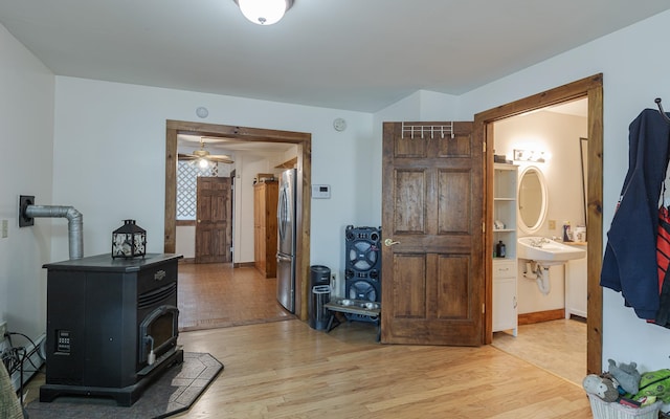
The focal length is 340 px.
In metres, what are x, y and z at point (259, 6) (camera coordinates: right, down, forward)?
(-0.41, -1.11, 1.84)

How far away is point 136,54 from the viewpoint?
2.63 metres

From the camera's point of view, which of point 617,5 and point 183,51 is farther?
point 183,51

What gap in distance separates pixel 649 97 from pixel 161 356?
3.63 metres

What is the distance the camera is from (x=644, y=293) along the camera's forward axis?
179 cm

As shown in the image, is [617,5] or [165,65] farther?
[165,65]

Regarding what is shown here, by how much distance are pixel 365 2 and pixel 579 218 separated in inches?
157

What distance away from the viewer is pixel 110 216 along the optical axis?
10.4 feet

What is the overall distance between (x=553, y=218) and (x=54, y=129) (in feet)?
17.7

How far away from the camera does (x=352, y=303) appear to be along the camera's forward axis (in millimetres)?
3539

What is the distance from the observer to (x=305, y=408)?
2.11 meters

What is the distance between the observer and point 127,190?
10.5 ft

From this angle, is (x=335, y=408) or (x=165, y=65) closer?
(x=335, y=408)

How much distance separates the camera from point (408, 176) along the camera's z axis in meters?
3.20

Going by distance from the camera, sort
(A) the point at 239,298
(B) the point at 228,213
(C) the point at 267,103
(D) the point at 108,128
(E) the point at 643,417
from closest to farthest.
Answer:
(E) the point at 643,417 < (D) the point at 108,128 < (C) the point at 267,103 < (A) the point at 239,298 < (B) the point at 228,213

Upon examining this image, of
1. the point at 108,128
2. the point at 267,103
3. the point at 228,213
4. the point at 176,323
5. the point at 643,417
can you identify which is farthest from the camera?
the point at 228,213

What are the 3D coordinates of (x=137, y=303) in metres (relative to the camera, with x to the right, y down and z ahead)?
(-1.26, 0.60, 2.14)

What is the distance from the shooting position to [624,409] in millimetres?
1783

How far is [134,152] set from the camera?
3.24 meters

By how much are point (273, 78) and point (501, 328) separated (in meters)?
3.34

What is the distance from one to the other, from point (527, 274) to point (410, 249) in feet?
5.66

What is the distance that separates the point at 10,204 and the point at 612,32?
4.25m

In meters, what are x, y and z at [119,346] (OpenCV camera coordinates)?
(-1.34, 0.85, 2.10)
